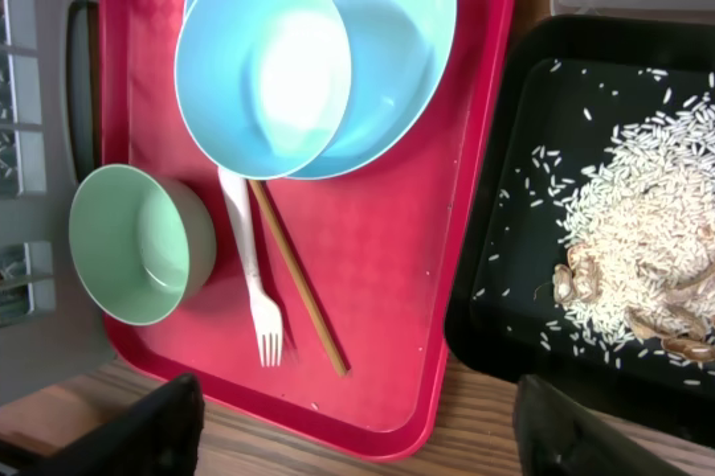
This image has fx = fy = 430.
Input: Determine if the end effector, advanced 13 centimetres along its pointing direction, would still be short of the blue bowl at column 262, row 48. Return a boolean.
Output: True
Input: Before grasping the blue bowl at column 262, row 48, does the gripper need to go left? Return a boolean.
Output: True
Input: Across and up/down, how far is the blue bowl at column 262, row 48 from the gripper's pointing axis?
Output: Left 6.6 centimetres, up 6.7 centimetres
